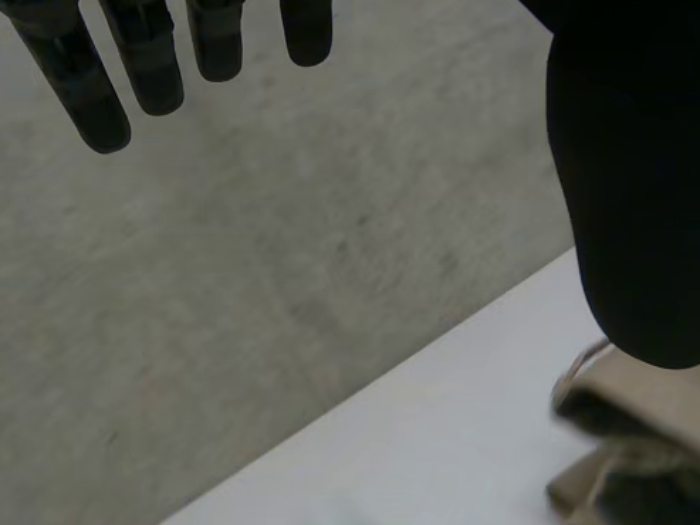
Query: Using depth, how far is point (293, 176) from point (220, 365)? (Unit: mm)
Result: 220
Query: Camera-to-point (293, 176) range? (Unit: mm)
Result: 620
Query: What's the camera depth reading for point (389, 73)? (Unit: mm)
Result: 669
